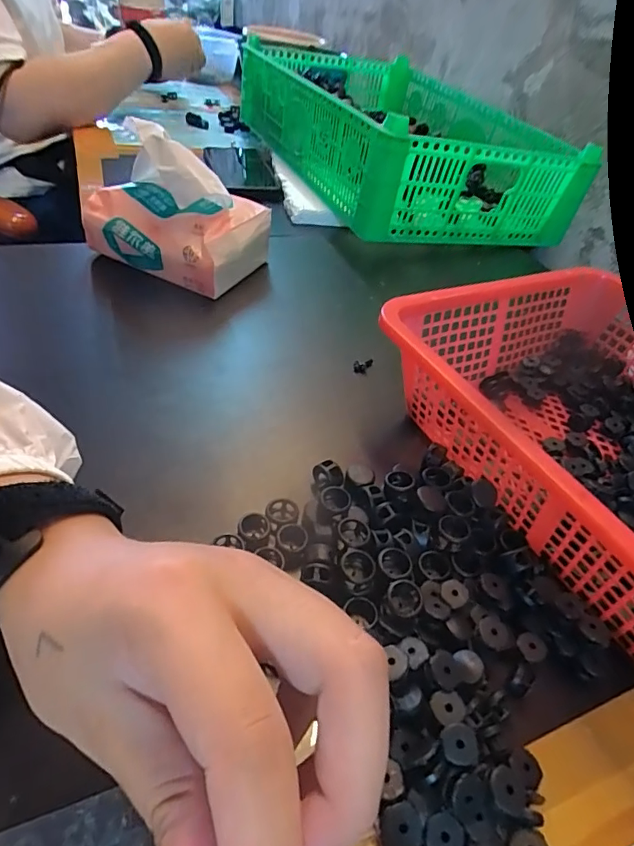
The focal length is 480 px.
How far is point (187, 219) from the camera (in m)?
0.367
